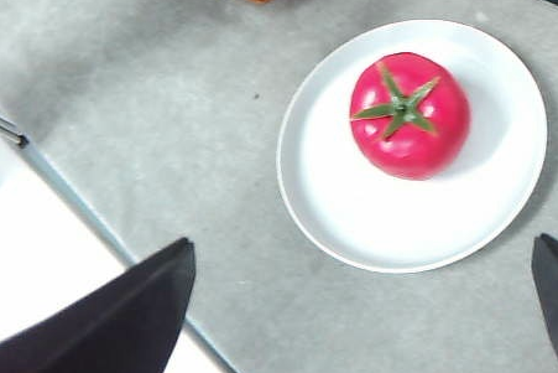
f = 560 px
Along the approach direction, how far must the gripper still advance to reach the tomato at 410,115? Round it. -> 21 centimetres
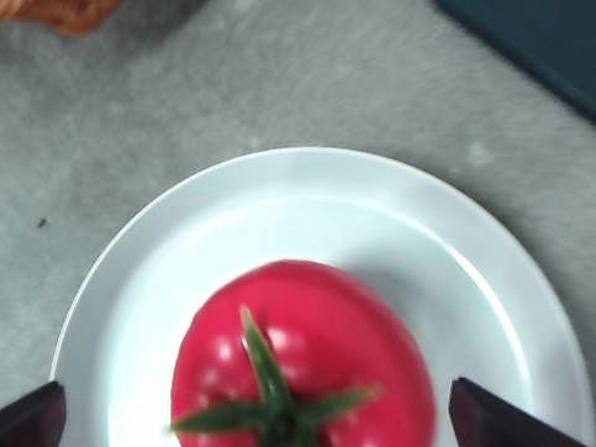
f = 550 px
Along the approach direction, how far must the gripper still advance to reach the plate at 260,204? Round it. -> 11 centimetres
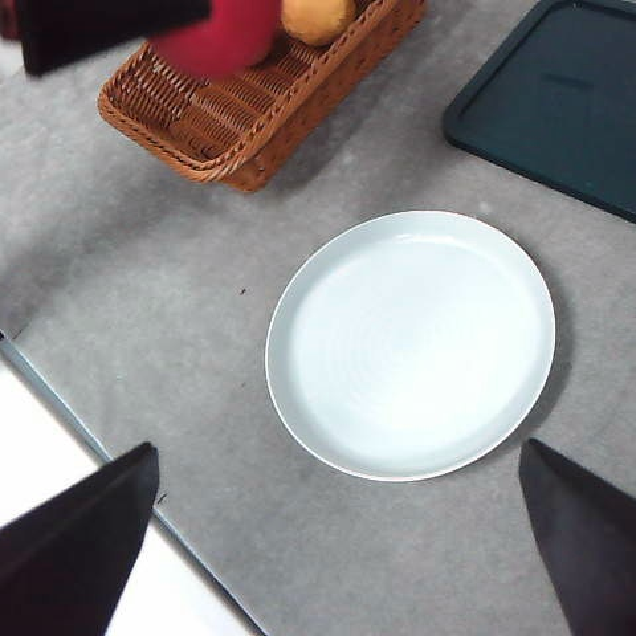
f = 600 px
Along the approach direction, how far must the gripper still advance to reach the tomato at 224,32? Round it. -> 19 centimetres
